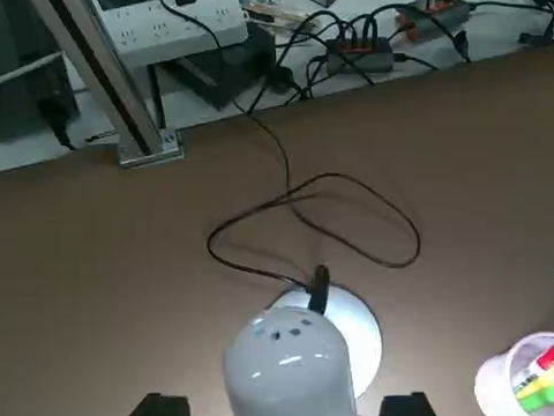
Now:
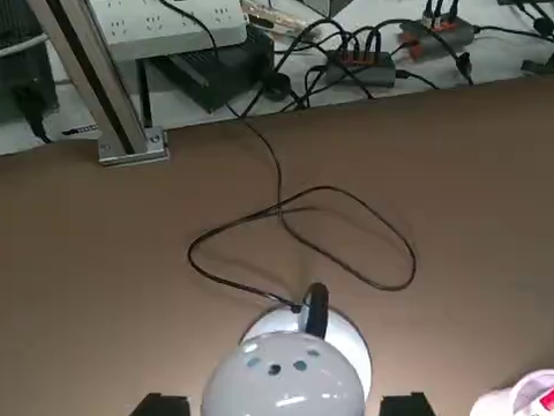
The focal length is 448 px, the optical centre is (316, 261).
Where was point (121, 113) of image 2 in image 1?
[137, 118]
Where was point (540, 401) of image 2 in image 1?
[537, 362]
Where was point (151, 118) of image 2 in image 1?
[165, 119]
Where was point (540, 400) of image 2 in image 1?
[537, 361]
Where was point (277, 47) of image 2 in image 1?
[278, 41]
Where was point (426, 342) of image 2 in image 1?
[432, 314]
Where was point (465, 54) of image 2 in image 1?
[462, 33]
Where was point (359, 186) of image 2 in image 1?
[363, 171]
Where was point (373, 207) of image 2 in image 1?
[377, 190]
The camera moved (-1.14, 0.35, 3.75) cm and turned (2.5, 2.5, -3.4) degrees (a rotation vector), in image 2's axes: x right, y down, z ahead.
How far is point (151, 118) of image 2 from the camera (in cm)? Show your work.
In image 1: (165, 119)
Lens distortion: small
Without the rotation = (165, 119) rotated by (-2.5, -2.5, 3.4) degrees = (153, 129)
Shift in y = 129 - 118 = 11 px
Pixels from centre = 129 - 261 = -132 px
Depth = (focal length * move down - pixels from centre * move ahead) / shift = (448 * 0.35 - (-132) * 3.75) / 11 = (156.8 - (-495)) / 11 = 651.8 / 11 = 59.3 cm
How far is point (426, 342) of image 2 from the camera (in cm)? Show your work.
In image 1: (432, 314)
Lens distortion: small
Without the rotation = (432, 314) rotated by (-2.5, -2.5, 3.4) degrees = (408, 339)
Shift in x = 408 - 426 = -18 px
Pixels from centre = 408 - 316 = 92 px
Depth = (focal length * move right - pixels from centre * move ahead) / shift = (448 * (-1.14) - 92 * 3.75) / (-18) = (-510.72 - 345) / (-18) = -855.72 / (-18) = 47.5 cm
